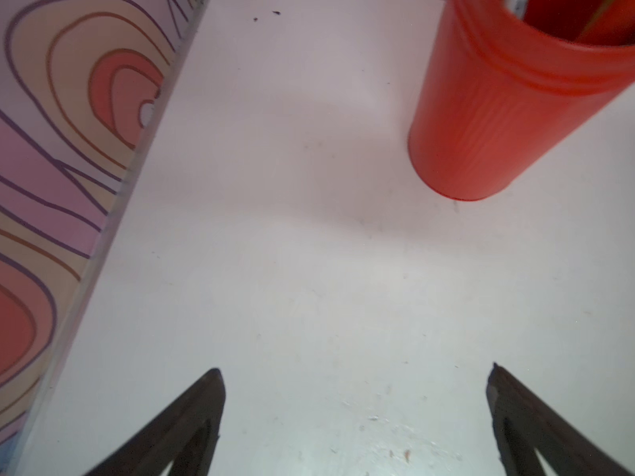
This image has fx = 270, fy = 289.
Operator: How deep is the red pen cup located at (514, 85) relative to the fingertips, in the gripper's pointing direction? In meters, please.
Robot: 0.072 m
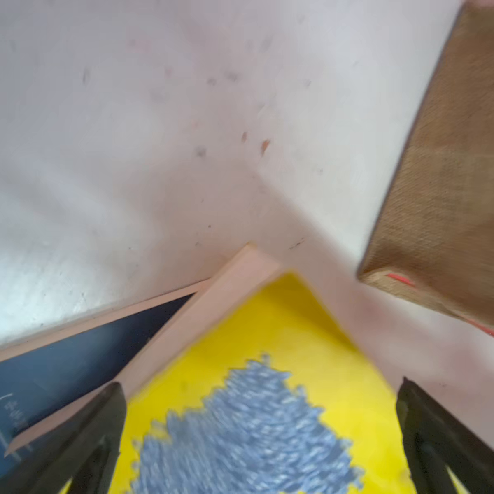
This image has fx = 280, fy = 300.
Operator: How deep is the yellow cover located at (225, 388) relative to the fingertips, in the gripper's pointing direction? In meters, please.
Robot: 0.012 m
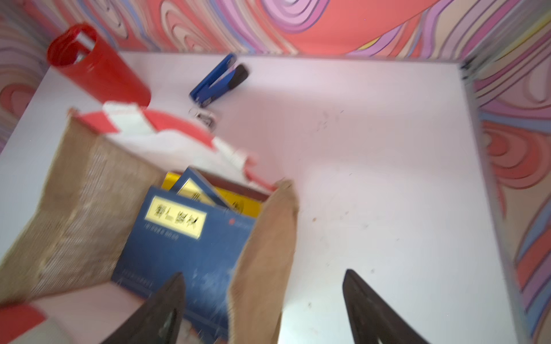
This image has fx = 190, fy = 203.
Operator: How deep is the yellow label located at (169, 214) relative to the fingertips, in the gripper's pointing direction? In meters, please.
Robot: 0.167 m
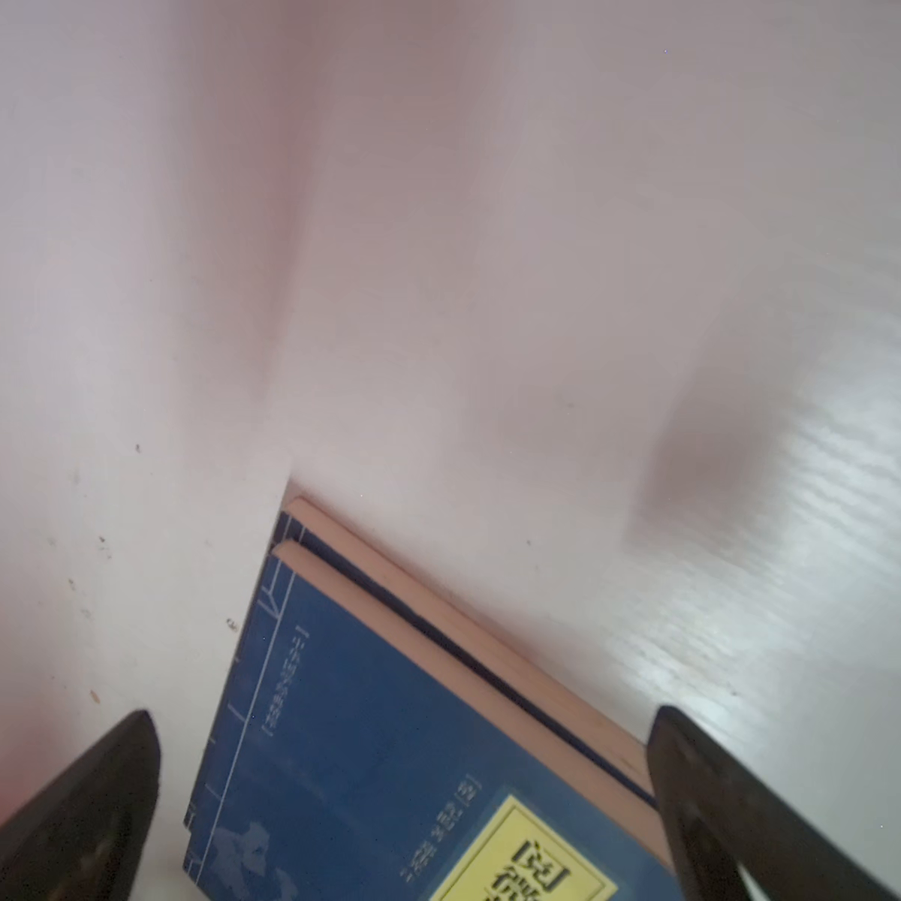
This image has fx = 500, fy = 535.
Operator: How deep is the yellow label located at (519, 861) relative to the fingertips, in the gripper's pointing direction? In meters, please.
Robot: 0.017 m
